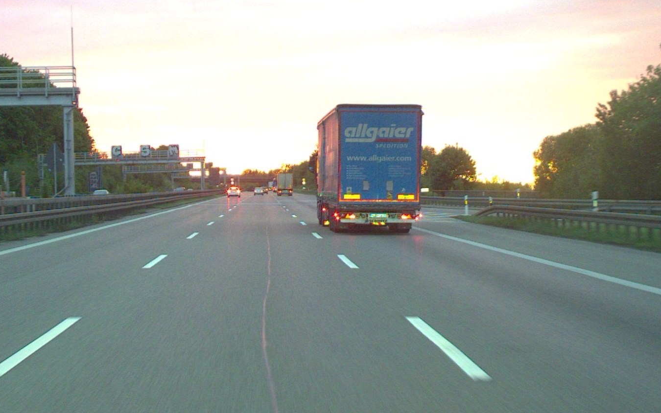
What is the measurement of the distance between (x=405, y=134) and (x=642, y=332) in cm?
3345

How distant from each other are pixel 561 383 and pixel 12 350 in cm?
525

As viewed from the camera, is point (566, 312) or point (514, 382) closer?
point (514, 382)

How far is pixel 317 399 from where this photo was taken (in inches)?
473

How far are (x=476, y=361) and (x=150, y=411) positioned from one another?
4.08m

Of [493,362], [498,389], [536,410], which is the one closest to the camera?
[536,410]

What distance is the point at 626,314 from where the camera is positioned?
787 inches

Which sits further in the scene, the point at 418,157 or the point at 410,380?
the point at 418,157

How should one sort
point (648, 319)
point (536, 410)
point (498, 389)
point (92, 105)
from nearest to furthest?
point (536, 410) → point (498, 389) → point (648, 319) → point (92, 105)

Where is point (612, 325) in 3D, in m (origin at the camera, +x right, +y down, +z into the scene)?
(3.07, 1.29, 18.38)

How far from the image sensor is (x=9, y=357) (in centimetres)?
1474

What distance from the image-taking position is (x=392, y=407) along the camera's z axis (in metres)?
11.6

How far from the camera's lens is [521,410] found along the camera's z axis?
451 inches

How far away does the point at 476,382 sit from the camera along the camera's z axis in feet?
43.1

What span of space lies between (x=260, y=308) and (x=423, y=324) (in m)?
3.00

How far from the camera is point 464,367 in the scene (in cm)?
1417

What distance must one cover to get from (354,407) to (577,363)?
10.8ft

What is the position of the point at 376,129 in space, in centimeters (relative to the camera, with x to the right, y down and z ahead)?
(137, -229, 5073)

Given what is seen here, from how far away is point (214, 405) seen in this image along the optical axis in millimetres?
11715

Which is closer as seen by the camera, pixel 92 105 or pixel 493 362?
pixel 493 362

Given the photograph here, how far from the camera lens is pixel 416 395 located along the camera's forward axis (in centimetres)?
1226

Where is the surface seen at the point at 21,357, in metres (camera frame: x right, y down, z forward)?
(-2.72, 1.32, 14.70)

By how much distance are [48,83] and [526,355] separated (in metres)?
63.4
